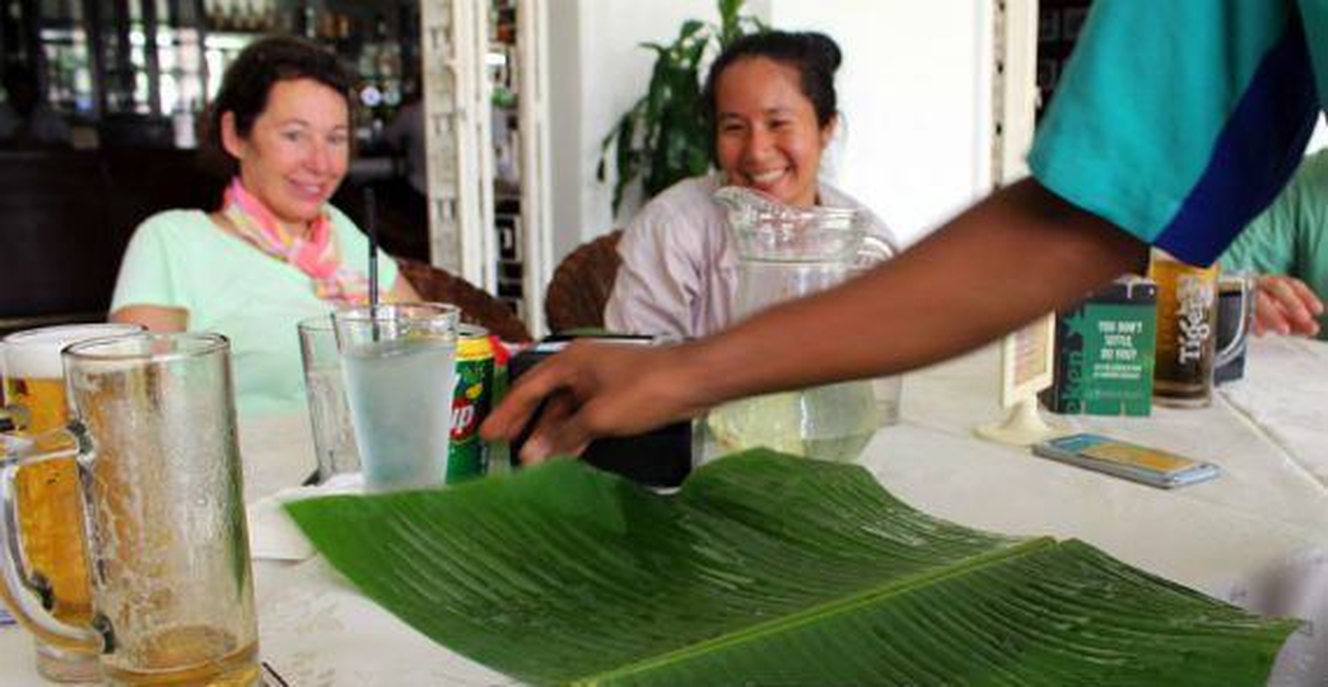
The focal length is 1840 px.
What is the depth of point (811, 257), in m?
1.580
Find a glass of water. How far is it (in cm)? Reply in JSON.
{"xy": [399, 390], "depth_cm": 133.1}
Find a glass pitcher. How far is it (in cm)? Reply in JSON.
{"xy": [783, 278], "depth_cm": 157.9}
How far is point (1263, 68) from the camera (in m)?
1.124
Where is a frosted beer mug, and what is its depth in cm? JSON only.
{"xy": [1189, 331], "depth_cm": 179.6}
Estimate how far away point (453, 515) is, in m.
1.181
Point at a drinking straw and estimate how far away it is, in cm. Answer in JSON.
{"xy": [371, 257], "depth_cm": 147.1}
